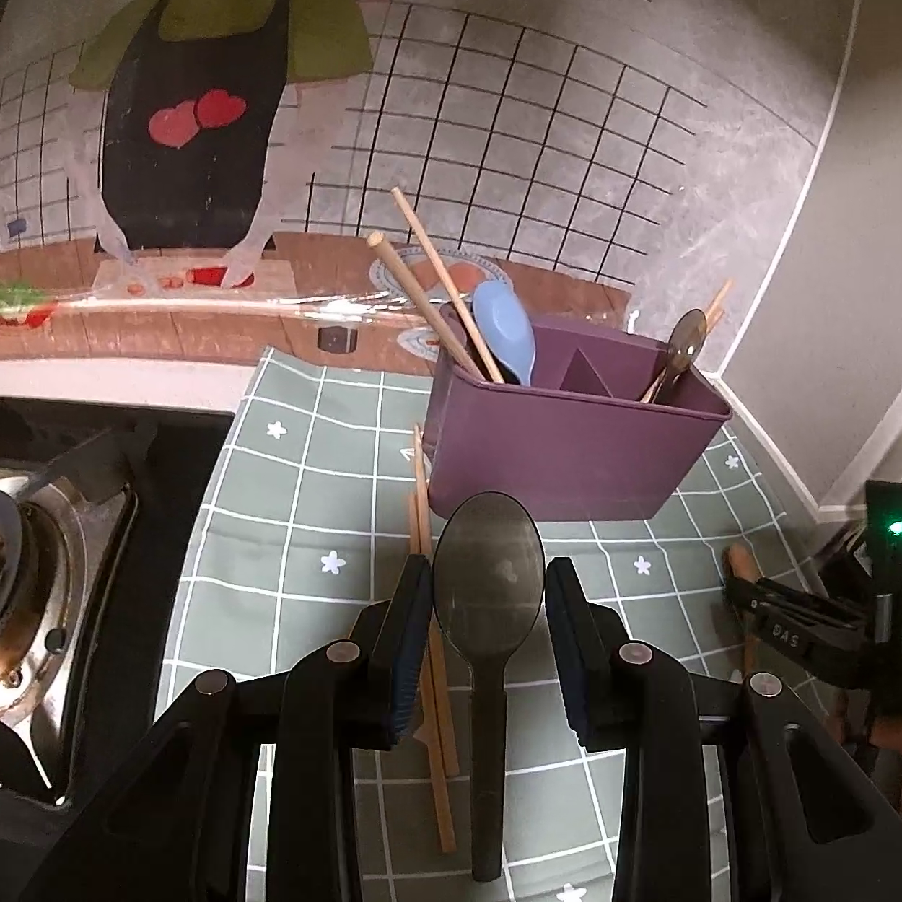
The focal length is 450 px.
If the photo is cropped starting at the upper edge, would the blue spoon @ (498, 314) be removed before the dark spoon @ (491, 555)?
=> yes
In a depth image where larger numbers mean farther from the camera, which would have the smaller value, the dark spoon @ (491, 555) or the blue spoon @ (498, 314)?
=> the dark spoon
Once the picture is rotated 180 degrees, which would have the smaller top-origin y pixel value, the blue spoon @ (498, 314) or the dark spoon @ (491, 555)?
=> the dark spoon
